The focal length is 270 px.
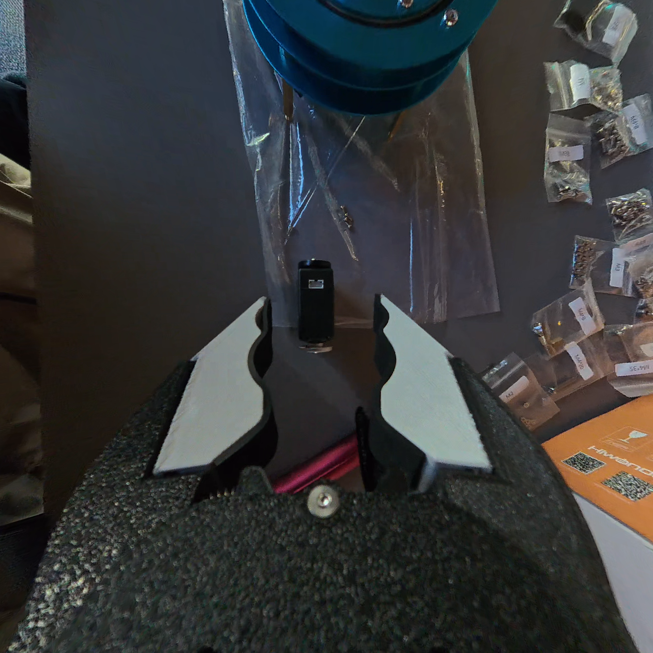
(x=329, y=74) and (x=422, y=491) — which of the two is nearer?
(x=422, y=491)

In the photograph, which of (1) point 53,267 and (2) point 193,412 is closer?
(2) point 193,412

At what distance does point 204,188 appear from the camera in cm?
18.0

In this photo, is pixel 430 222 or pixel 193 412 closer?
pixel 193 412

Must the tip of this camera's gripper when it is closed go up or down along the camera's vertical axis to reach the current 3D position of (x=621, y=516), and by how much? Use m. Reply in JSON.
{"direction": "down", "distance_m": 0.113}

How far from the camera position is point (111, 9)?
17.0 cm

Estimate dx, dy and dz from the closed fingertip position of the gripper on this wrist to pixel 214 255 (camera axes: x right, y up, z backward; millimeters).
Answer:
(-74, 32, -29)

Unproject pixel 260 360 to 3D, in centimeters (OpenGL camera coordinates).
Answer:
(-2.5, -1.3, -10.2)

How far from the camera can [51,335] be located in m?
0.173

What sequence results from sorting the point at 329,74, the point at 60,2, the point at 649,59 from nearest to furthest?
the point at 329,74 < the point at 60,2 < the point at 649,59

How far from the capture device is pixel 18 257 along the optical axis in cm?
23.6

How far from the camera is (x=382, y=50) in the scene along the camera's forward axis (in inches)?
4.52

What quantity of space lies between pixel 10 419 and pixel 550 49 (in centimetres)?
52.3

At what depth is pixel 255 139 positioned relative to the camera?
0.594 feet

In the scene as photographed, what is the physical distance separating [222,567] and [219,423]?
0.032m

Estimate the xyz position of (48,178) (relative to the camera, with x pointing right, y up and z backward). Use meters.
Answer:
(-0.172, 0.092, -0.170)

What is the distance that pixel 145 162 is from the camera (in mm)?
175

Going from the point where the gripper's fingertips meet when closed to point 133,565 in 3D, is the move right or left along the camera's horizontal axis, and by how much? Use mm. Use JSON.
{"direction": "left", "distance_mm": 30}

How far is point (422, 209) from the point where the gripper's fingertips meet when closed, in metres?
0.106

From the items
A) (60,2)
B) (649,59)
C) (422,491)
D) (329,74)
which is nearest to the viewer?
(422,491)

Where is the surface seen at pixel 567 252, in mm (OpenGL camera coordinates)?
(183, 56, -208)

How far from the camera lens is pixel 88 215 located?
0.173 metres

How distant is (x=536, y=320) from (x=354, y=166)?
17.6 centimetres

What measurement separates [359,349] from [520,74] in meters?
0.232

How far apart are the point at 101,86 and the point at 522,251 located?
0.994 feet

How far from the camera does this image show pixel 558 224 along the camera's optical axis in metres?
0.207

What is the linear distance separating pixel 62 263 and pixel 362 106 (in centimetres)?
20.1
